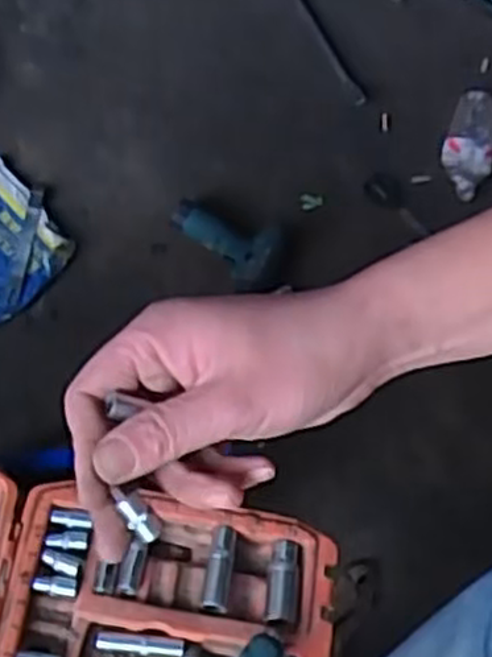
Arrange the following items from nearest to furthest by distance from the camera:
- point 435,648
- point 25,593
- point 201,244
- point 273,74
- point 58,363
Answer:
point 25,593, point 435,648, point 58,363, point 201,244, point 273,74

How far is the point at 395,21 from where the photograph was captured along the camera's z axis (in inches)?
68.15

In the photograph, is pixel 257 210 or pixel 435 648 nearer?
pixel 435 648

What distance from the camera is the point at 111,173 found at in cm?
144.4

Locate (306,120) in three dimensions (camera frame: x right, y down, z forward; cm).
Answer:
(9.9, -34.4, 159.5)

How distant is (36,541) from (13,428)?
0.742 m

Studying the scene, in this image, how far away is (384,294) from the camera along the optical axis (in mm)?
360

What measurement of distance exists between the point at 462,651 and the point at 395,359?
310 mm

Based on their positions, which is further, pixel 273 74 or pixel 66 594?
pixel 273 74

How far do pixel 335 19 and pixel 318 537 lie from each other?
1.325 meters

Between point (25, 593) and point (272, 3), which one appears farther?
point (272, 3)

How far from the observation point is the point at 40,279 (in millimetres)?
1349

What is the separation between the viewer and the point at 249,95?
1584 mm

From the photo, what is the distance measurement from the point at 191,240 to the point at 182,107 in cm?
24.4

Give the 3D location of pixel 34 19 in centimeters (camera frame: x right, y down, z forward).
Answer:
(-33.2, -48.2, 148.0)

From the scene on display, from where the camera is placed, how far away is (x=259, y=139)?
5.067 ft

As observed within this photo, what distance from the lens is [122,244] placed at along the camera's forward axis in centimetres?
141.1

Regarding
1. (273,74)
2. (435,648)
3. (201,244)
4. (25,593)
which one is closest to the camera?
(25,593)

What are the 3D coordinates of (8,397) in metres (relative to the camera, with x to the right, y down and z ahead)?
(-0.326, 0.095, 1.257)

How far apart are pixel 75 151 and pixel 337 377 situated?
1153 mm

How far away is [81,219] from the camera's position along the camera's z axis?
55.26 inches

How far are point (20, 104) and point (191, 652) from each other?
1.089 meters

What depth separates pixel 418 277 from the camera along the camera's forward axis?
0.363m
